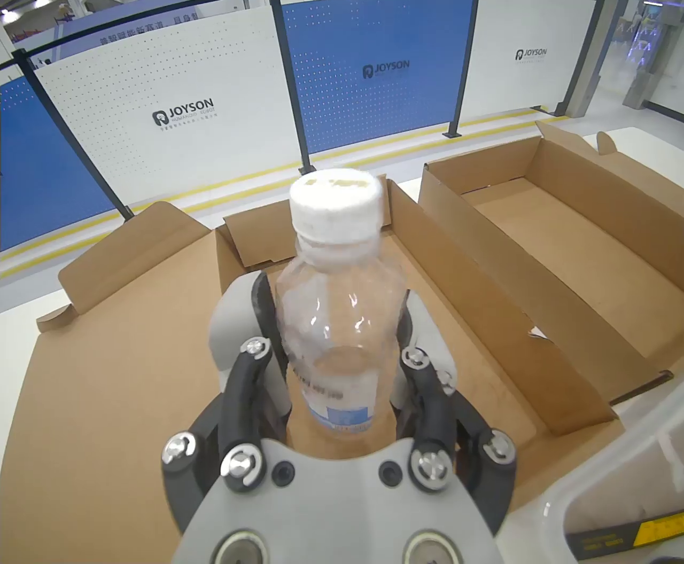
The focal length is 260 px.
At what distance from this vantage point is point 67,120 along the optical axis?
1.42 meters

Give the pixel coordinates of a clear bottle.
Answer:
[337, 251]

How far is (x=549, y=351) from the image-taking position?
17.9 cm

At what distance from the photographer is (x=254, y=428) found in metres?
0.07

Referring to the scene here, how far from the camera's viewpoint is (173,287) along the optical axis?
0.25 meters

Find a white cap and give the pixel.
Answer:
[336,194]

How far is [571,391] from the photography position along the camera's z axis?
169mm

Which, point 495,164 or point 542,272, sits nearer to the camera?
point 542,272

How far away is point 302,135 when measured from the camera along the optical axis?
6.543 ft

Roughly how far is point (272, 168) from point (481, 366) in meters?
2.28

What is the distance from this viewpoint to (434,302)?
0.28 meters

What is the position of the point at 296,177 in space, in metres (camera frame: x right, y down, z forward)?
(-0.331, -0.952, 2.078)

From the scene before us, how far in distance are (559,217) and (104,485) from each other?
0.57 m

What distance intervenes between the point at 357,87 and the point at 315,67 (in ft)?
1.16

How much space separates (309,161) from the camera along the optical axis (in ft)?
7.06

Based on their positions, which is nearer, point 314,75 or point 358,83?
point 314,75

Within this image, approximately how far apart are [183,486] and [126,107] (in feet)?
7.51

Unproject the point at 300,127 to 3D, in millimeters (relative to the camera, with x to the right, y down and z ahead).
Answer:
(-286, -1287, 1951)
